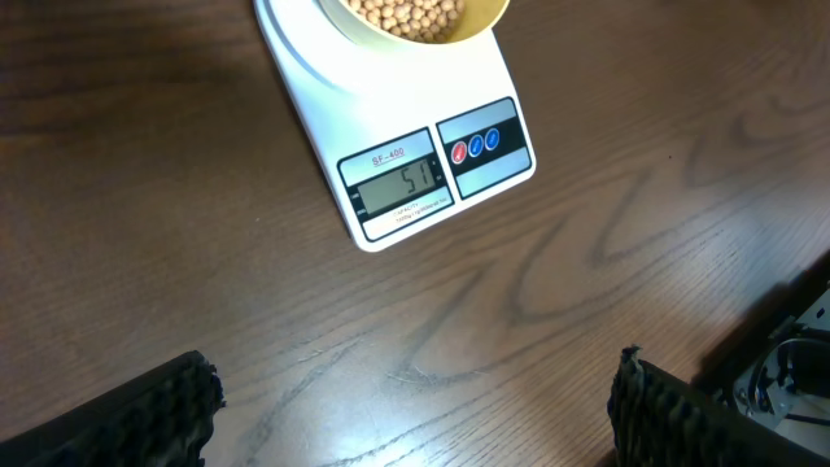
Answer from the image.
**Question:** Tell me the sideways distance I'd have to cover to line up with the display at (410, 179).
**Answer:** 0.5 cm to the left

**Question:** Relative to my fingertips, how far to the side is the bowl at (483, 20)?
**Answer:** 3.7 cm to the right

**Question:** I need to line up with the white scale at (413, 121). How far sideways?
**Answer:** 0.4 cm to the left

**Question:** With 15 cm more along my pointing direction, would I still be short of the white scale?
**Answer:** Yep

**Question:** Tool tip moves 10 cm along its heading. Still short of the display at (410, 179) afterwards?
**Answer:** Yep

